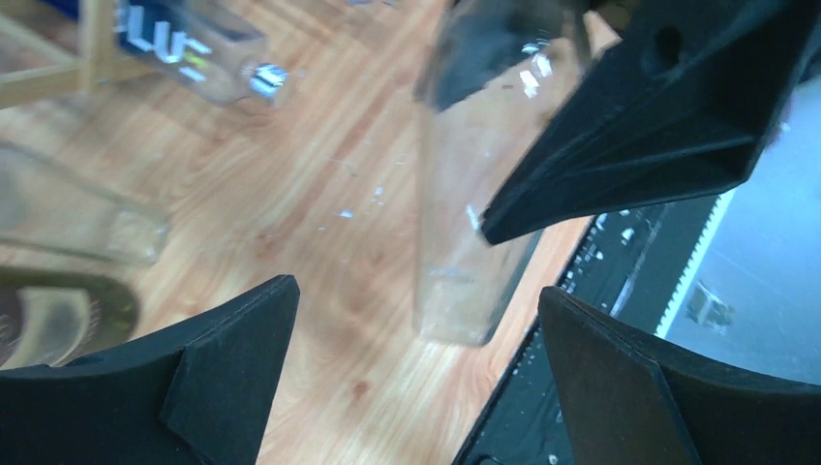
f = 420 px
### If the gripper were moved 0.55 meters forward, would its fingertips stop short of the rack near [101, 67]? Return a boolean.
false

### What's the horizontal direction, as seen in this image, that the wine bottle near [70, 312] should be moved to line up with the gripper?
right

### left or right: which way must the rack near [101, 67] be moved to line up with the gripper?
right

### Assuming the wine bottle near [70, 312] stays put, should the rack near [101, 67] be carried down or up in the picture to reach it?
down

